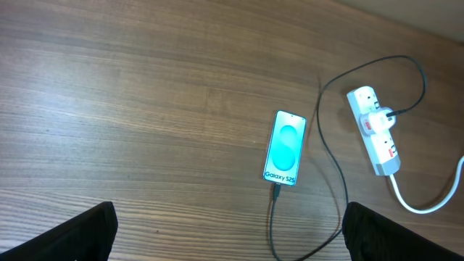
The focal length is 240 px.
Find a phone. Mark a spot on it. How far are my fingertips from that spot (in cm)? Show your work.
Where the fingertips would meet: pixel (230, 214), depth ~ 9.5 cm
Phone: pixel (287, 135), depth ~ 48.6 cm
Ahead = object depth - fingertip depth = 48.6 - 9.5 = 39.1 cm
Right of the fingertips ~ 11.4 cm
Down from the fingertips ~ -2.5 cm
Straight-line distance = sqrt(ahead**2 + right**2 + down**2) = sqrt(39.1**2 + 11.4**2 + (-2.5)**2) = 40.8 cm
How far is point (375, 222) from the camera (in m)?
0.076
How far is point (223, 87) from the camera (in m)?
0.470
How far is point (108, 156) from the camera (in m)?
0.399
